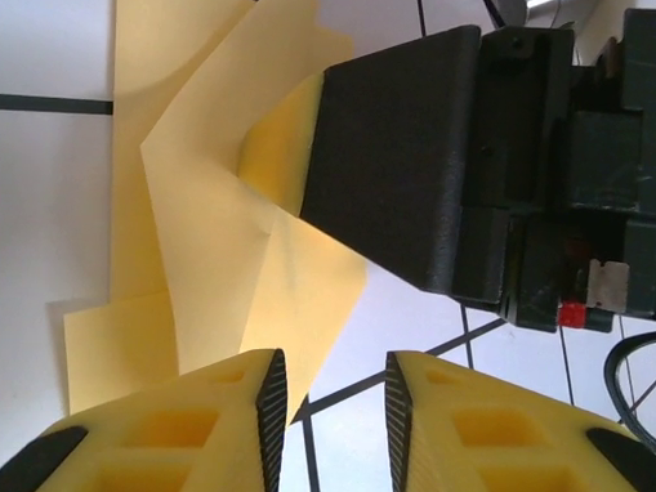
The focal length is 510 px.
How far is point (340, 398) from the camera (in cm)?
18.1
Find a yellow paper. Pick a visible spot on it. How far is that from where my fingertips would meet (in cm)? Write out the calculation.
Where the fingertips would meet: pixel (336, 372), depth ~ 9.4 cm
Yellow paper: pixel (120, 344), depth ~ 13.2 cm
Forward = object depth - fingertip depth = 13.2 - 9.4 = 3.8 cm
Right of the fingertips ~ -5.6 cm
Down from the fingertips ~ 0.7 cm
Distance = sqrt(forward**2 + right**2 + down**2) = sqrt(3.8**2 + (-5.6)**2 + 0.7**2) = 6.8 cm
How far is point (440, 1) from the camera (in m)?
0.262
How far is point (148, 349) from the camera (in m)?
0.137
